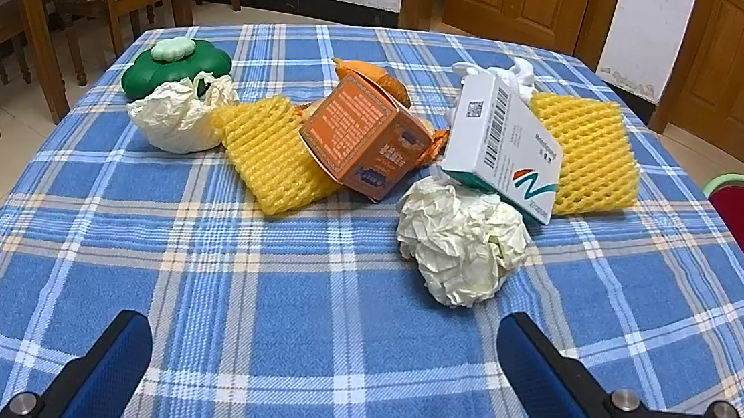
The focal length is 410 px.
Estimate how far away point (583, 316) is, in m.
0.175
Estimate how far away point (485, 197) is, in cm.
17.2
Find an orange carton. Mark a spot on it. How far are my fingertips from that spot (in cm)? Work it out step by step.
Where the fingertips would meet: at (327, 302), depth ≈ 13.1 cm
Orange carton: at (367, 141), depth ≈ 19.6 cm
Ahead = object depth - fingertip depth = 19.6 - 13.1 = 6.5 cm
Right of the fingertips ≈ 1.9 cm
Down from the fingertips ≈ -6.1 cm
Total distance = √(ahead² + right² + down²) = √(6.5² + 1.9² + (-6.1)²) = 9.1 cm
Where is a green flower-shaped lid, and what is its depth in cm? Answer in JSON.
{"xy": [144, 74], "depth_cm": 30.1}
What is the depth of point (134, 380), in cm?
9.2
